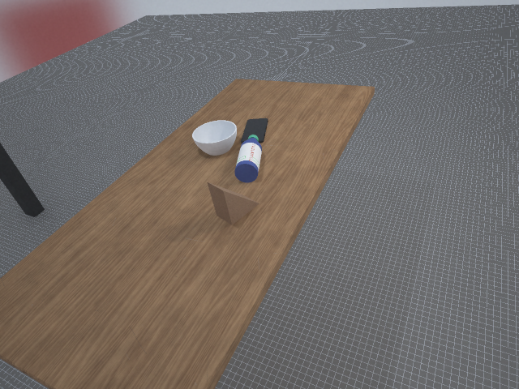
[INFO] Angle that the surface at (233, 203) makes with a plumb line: 0°
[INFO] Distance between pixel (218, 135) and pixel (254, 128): 4.5 inches
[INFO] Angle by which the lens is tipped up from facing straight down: 52°
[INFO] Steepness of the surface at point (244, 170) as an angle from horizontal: 90°
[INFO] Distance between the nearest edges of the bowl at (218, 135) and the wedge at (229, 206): 7.7 inches
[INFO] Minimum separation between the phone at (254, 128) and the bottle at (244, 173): 1.0 inches
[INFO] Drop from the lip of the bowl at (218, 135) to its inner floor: 2.1 inches
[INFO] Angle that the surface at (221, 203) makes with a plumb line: 0°
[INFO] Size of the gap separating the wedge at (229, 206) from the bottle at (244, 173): 2.0 inches
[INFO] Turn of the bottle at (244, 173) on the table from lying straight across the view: 84°
